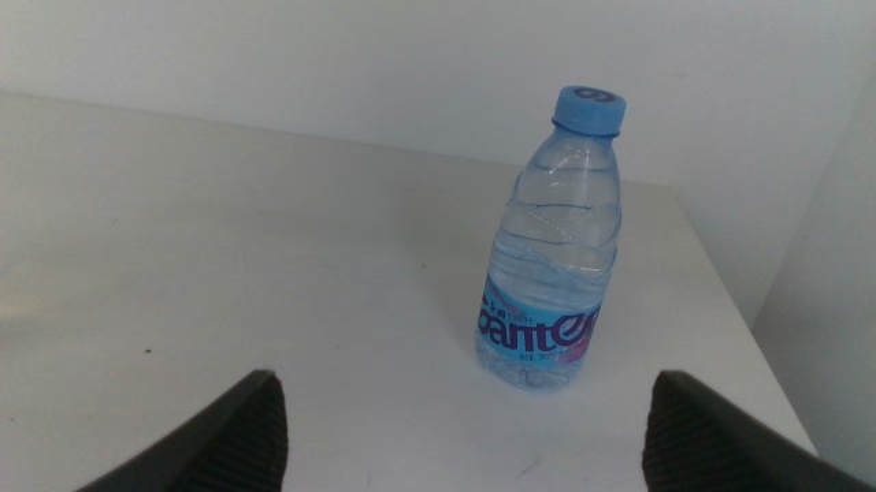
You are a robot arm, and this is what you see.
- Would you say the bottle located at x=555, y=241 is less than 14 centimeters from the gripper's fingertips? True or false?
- False
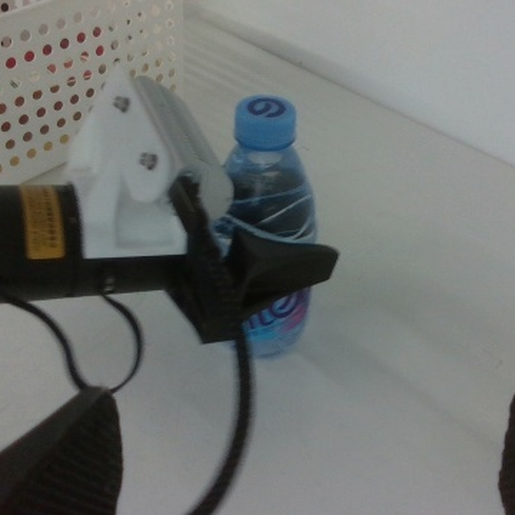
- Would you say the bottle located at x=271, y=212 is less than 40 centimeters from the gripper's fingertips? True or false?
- True
